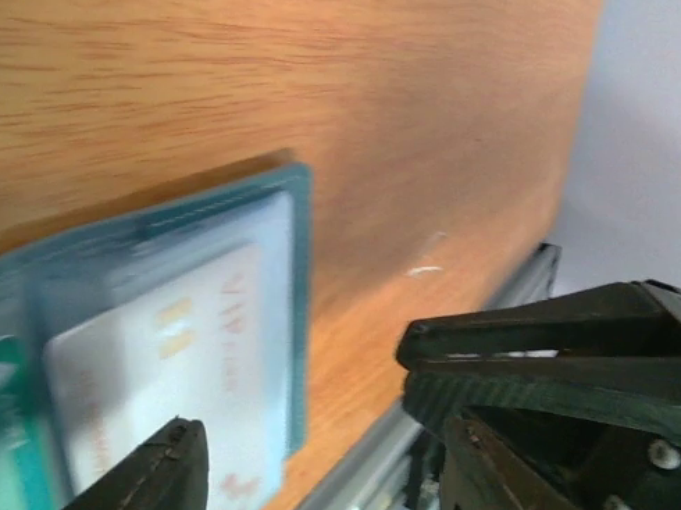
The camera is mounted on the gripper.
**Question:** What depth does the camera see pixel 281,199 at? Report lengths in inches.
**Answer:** Roughly 5.5 inches from the viewpoint.

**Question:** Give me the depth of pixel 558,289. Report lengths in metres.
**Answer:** About 0.666 metres from the camera.

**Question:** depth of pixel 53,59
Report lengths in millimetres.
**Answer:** Pixel 53,59 sits about 91 millimetres away.

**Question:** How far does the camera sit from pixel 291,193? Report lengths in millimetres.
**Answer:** Depth: 148 millimetres.

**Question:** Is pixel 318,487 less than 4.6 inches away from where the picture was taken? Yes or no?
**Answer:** No.

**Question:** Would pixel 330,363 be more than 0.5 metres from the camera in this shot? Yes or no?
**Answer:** No.

